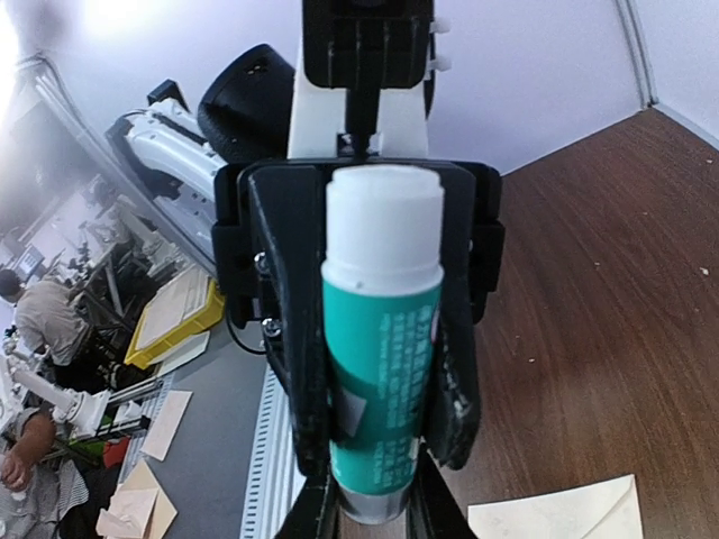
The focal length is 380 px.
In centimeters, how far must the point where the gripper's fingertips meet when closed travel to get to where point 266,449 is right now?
48.9

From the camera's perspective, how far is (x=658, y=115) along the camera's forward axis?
1.665 feet

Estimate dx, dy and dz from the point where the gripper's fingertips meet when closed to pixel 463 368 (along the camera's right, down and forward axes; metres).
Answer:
(0.014, -0.038, -0.033)

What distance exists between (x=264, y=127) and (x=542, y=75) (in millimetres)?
609

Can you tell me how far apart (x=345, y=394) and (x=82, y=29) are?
81.9 centimetres

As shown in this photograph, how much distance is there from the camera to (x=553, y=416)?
13.11 inches

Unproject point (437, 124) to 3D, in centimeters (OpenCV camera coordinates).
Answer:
(13.0, -25.6, 64.3)

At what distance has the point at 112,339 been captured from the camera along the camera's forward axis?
8.514 ft

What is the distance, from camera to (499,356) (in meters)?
0.419

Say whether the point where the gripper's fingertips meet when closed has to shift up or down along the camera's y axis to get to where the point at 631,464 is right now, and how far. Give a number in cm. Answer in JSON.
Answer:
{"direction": "down", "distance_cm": 12.3}

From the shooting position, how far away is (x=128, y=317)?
290.0 centimetres

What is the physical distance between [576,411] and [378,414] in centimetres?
35.4

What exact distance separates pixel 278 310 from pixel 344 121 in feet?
0.224

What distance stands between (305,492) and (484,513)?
1.061ft

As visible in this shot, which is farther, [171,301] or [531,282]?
[171,301]

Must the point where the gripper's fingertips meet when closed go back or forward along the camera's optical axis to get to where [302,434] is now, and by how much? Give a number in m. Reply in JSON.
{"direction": "back", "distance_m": 0.040}

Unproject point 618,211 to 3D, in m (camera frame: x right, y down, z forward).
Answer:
(0.352, -0.077, 0.446)

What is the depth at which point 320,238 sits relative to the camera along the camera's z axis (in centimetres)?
8.4

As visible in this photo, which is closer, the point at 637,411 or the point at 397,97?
the point at 397,97

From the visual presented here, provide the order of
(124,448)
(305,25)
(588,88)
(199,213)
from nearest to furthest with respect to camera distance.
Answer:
(305,25)
(199,213)
(588,88)
(124,448)

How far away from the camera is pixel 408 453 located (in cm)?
6.7

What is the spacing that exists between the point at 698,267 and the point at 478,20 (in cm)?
49.5

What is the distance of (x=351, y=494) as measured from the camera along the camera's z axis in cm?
7.1

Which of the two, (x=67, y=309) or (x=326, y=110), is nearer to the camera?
(x=326, y=110)

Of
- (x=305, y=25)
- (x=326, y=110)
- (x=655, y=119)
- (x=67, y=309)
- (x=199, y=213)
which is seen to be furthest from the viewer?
(x=67, y=309)

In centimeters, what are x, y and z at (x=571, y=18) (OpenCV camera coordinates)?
(36.2, -43.6, 50.2)

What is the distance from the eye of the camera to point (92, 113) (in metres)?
0.591
